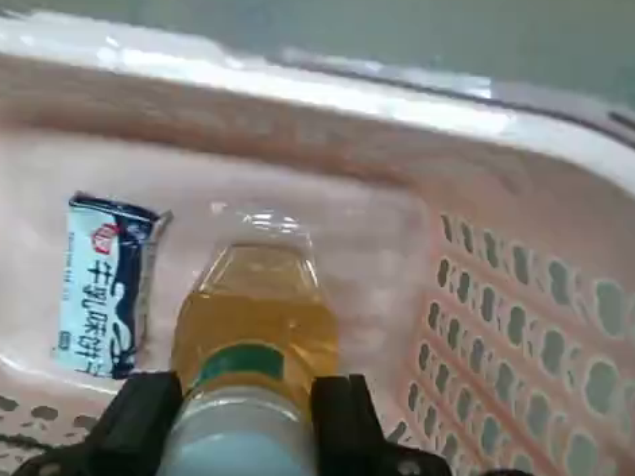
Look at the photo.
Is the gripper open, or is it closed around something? The gripper appears to be closed around a bottle.
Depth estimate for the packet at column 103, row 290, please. 9.9 inches
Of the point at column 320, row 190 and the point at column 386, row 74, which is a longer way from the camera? the point at column 320, row 190
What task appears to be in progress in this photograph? The gripper appears to be placing a bottle into a basket or lifting it out.
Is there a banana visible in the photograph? No, there is no banana visible.
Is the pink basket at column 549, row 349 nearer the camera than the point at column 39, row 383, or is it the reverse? the pink basket at column 549, row 349
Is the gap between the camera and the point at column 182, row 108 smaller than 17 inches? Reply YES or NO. YES
